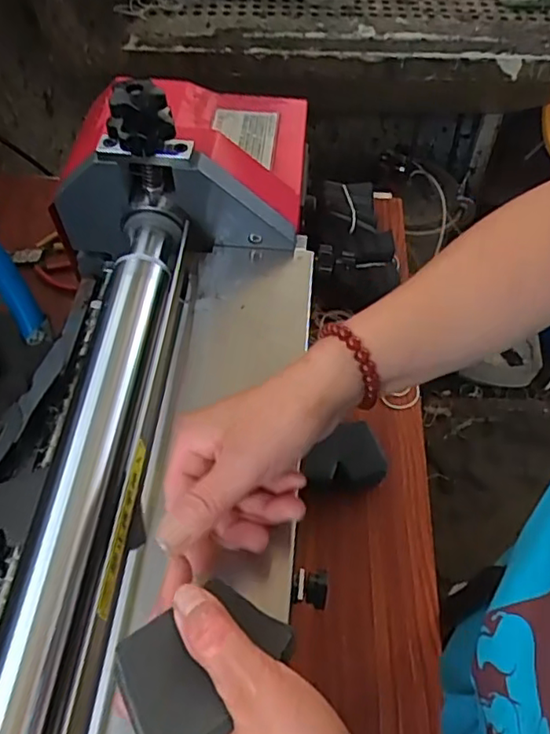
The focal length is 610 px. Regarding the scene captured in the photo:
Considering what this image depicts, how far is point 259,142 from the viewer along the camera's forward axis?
59.9 cm

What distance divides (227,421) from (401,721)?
1.097 ft

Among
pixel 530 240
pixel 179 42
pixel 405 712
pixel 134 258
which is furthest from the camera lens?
pixel 179 42

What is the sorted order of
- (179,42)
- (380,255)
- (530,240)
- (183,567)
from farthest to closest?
(179,42)
(380,255)
(530,240)
(183,567)

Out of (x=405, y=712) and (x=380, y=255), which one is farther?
(x=380, y=255)

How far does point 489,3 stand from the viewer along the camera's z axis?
0.94m

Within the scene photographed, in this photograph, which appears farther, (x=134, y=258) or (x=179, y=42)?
(x=179, y=42)

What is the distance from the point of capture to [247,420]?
0.33 meters

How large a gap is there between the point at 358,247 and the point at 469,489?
841 mm

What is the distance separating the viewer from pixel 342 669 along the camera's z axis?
0.53 m

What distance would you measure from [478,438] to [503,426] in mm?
64

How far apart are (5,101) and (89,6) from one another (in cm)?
27.7

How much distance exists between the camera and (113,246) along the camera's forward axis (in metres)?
0.53

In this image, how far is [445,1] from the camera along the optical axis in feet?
3.13

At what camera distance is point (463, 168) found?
1.43 m

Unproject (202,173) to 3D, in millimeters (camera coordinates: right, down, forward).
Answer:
(-55, -148, 456)

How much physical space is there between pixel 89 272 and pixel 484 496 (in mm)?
1066

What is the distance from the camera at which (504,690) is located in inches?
11.88

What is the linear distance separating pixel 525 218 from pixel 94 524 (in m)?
0.31

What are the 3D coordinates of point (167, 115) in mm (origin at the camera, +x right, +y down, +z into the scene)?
(-78, -184, 434)

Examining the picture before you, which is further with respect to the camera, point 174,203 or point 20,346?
point 20,346

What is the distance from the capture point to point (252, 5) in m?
0.92

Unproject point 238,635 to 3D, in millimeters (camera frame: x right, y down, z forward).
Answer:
(-15, 116, 277)
